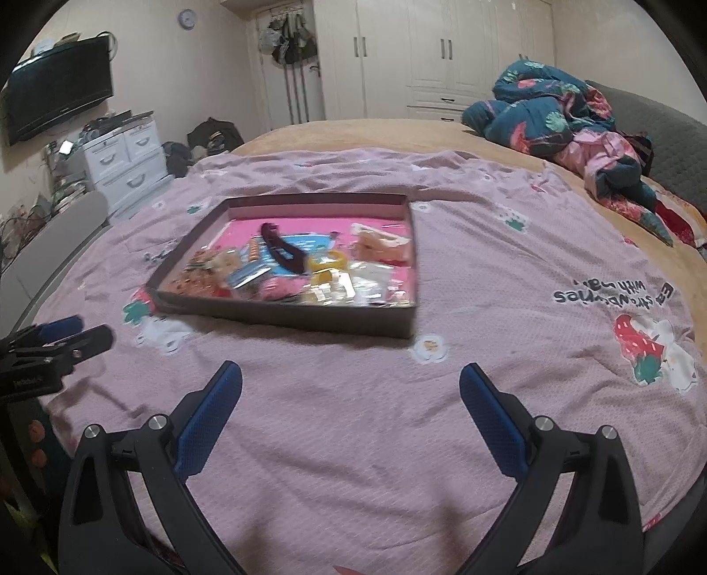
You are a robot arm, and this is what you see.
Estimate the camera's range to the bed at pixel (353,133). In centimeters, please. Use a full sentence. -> The camera sees the bed at pixel (353,133) at a depth of 103.9 centimetres.
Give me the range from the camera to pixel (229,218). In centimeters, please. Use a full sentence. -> The estimated depth of pixel (229,218) from the camera is 42.8 centimetres.
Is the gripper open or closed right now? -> The gripper is open, with its two blue-padded fingers spread wide apart.
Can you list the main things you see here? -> I see a bed with a pinkish printed sheet, a box of small items, a bunched-up floral quilt, white cabinets, a wall-mounted TV, a white drawer unit, some hanging bags and a small wall clock.
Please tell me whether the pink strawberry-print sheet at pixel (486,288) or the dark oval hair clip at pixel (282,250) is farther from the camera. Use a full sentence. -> As for the pink strawberry-print sheet at pixel (486,288) and the dark oval hair clip at pixel (282,250), the farther away is the dark oval hair clip.
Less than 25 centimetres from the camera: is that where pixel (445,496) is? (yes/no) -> yes
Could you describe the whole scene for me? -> This is a bedroom seen from a gripper held over a bed with a pinkish, strawberry-print sheet. A dark-edged box with a pink inside sits on the bed, filled with small colourful items and clear packets, and a teal floral quilt is heaped at the far right. Behind the bed are tall white cabinets, with a TV on the wall and a white drawer unit to the left.
